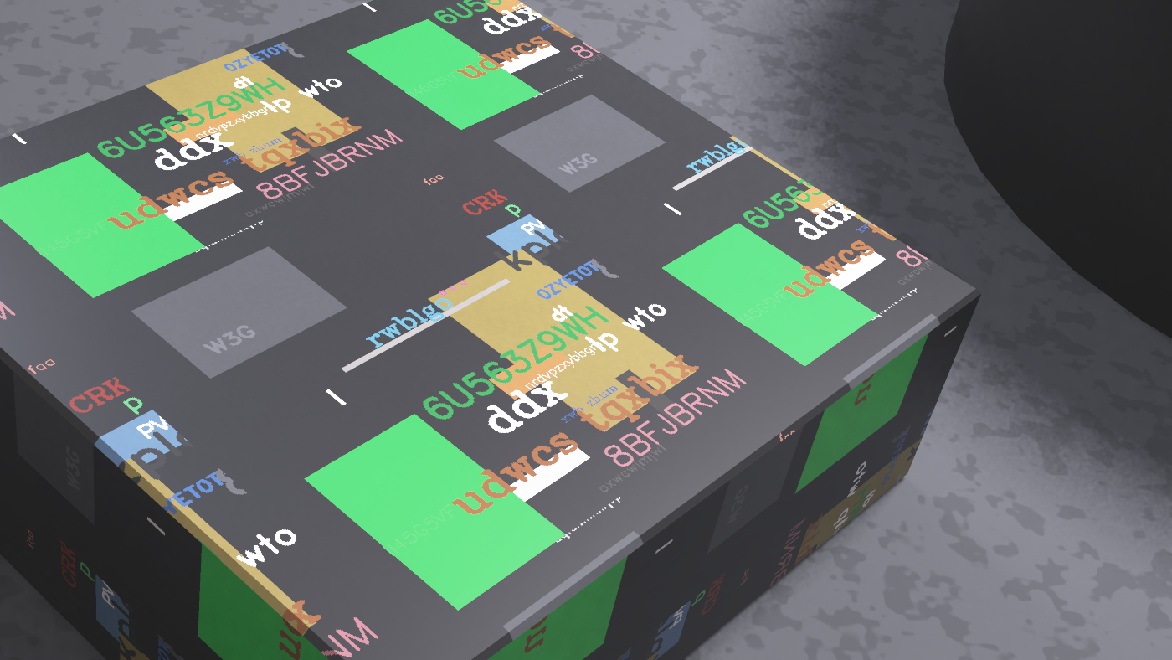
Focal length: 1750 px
Is the spot at pixel (91, 636) nearer to the point the photo was taken from than the spot at pixel (475, 650)? Write 1 for yes and 0 for no.
Answer: 0
The spot at pixel (286, 190) or the spot at pixel (333, 572): which one is nearer the camera?
Answer: The spot at pixel (333, 572)
For this image, determine the depth of the spot at pixel (180, 254).
Answer: 238 mm
Give me the range from the camera to the spot at pixel (484, 549).
Answer: 207 mm
From the camera, how far is the spot at pixel (177, 635)?
Answer: 216 mm
